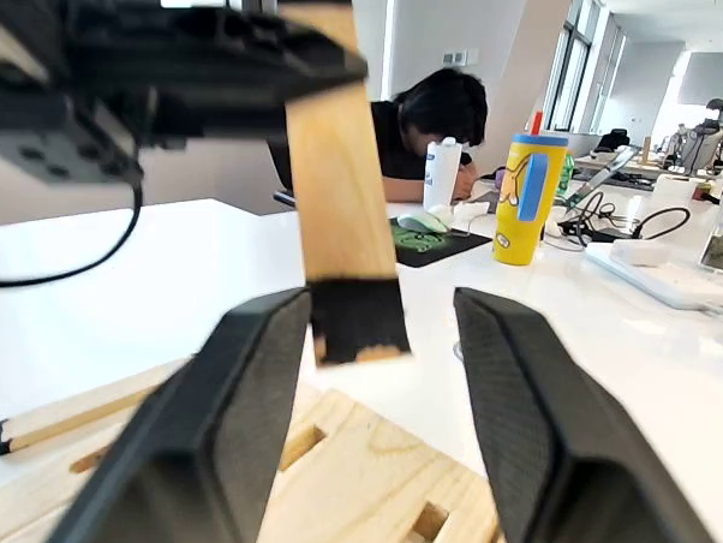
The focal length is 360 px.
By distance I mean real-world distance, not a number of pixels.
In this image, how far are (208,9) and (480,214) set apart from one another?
85.8 centimetres

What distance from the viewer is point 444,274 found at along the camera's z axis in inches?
21.80

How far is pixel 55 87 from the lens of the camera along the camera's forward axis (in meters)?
0.097

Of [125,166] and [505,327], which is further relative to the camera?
[125,166]

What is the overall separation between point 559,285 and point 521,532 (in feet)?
1.814

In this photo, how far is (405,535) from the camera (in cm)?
16.9

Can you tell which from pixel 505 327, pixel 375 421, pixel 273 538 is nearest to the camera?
pixel 505 327

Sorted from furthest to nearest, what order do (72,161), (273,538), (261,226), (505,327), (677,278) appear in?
1. (261,226)
2. (677,278)
3. (273,538)
4. (72,161)
5. (505,327)

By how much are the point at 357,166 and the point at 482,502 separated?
0.591ft

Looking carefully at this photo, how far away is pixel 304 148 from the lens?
123 mm

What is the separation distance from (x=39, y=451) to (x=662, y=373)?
0.508 metres

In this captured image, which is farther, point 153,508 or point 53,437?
point 53,437

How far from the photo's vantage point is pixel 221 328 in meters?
0.071

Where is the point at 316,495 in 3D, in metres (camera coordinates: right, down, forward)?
(-0.023, 0.116, 0.186)

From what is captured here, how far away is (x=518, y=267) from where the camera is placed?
60.4 cm

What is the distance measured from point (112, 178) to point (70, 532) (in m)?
0.109

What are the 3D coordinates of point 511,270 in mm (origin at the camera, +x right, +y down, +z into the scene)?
(245, -1, 589)

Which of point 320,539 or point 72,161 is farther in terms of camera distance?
point 320,539

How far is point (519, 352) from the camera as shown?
6.5cm

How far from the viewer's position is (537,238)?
1.963 feet

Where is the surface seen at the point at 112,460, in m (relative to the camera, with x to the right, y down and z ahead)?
(-0.034, 0.026, 0.051)

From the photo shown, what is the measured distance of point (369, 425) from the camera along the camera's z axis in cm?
23.1

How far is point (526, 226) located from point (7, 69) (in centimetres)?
59.9
